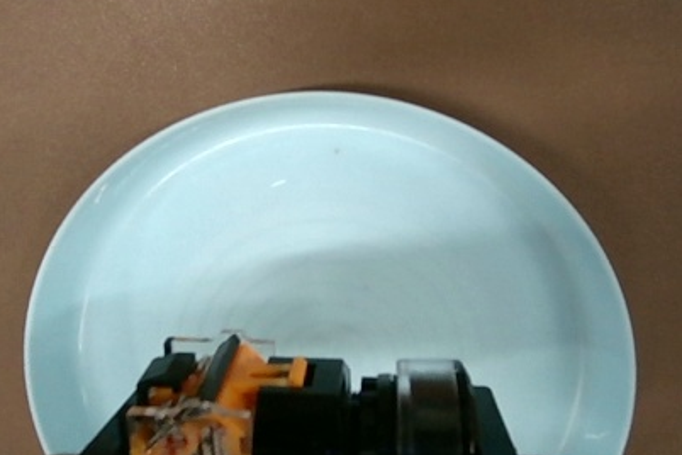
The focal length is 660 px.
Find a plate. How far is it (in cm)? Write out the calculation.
Location: (357, 228)
Endpoints: (43, 261), (623, 304)
Size in pixels = sqrt((623 - 43)^2 + (304 - 261)^2) = 582 px
Actual size: about 16.9 cm
Depth = focal length * actual size / size in pixels = 660 * 16.9 / 582 = 19.2 cm
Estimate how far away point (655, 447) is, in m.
0.22
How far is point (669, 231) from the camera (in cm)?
20.2
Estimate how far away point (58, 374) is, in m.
0.21
